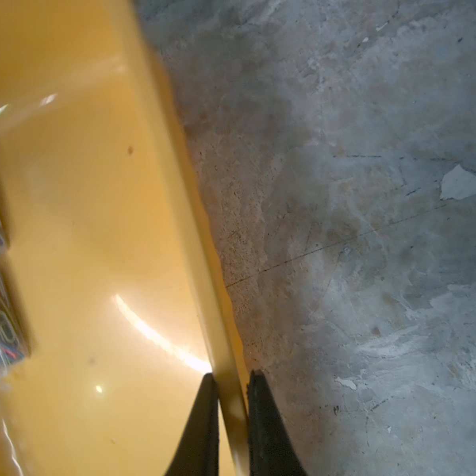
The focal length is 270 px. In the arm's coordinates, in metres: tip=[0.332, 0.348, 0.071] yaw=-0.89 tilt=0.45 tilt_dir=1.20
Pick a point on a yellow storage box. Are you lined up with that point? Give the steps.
Yellow storage box: at (89, 214)
Spot straight below the gripper: (231, 388)
Error right in the image ≈ -0.103 m
Error up in the image ≈ 0.056 m
Image right, in the arm's axes = (cos(yaw), sin(yaw)) = (cos(-0.89), sin(-0.89)) = (0.629, -0.777)
Image up, in the arm's axes = (-sin(yaw), cos(yaw)) = (0.777, 0.629)
Move = error right × image right + error up × image up = -0.103 × (0.629, -0.777) + 0.056 × (0.777, 0.629) = (-0.021, 0.115) m
New position = tip + move = (0.332, 0.348) + (-0.021, 0.115) = (0.311, 0.463) m
Length of the move = √((-0.021)² + 0.115²) = 0.117 m
Lined up (within 0.02 m)? 0.117 ≥ 0.02, so no
